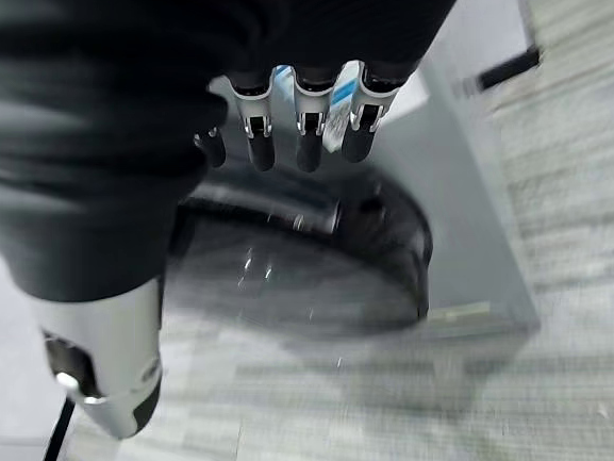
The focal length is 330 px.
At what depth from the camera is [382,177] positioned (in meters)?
0.240

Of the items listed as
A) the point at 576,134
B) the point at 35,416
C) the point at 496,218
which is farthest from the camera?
the point at 35,416

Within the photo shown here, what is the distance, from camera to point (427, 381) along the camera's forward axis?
60.8 cm

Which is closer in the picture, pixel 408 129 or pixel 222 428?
pixel 408 129

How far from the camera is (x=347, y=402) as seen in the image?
26.52 inches

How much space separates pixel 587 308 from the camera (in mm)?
527

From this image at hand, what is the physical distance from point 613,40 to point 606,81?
0.099 metres

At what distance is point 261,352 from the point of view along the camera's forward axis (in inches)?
33.91

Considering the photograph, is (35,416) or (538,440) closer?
(538,440)

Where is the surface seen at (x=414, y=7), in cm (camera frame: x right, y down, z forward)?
(2.0, -4.3, 6.9)

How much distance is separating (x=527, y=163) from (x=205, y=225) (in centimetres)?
66.5

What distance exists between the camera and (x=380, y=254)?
0.263 meters

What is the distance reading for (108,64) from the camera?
0.146ft

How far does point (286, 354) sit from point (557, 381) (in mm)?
518

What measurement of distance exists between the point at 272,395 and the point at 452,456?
397 millimetres

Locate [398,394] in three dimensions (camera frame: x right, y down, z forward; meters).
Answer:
(0.168, 0.303, 0.627)

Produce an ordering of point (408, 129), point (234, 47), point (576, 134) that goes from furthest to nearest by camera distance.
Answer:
1. point (576, 134)
2. point (408, 129)
3. point (234, 47)

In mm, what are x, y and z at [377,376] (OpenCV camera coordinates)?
(137, 286, 664)

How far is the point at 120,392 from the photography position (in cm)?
7.2

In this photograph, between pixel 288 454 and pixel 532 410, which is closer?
pixel 532 410

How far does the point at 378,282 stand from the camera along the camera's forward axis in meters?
0.286

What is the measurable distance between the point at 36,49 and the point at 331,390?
2.491 feet

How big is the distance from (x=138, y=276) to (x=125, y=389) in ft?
0.097
